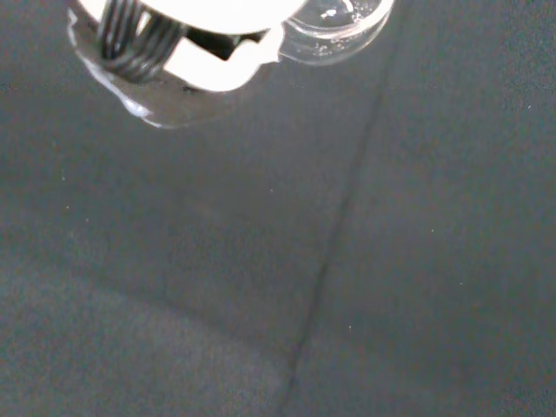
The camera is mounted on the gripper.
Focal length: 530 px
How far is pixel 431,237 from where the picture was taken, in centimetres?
~34.8 centimetres
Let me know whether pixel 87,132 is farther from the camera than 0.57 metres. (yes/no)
No
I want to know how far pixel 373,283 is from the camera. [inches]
~12.9 inches
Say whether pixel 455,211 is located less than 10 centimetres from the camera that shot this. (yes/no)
No
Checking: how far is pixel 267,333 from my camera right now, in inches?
~11.9 inches
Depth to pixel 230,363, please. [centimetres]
~29.2 centimetres
